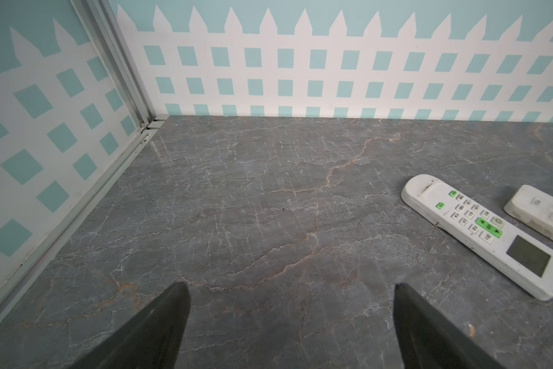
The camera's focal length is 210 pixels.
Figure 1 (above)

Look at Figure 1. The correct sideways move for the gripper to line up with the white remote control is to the right.
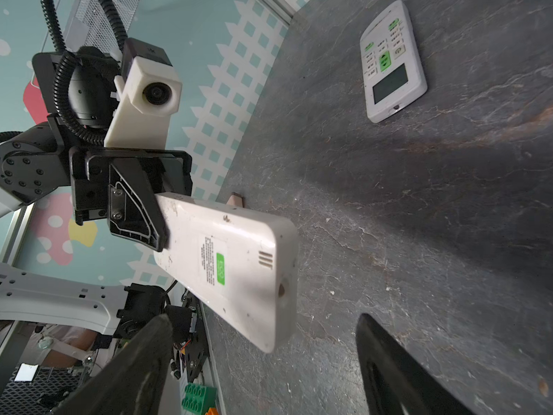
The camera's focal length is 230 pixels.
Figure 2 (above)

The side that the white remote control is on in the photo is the right.
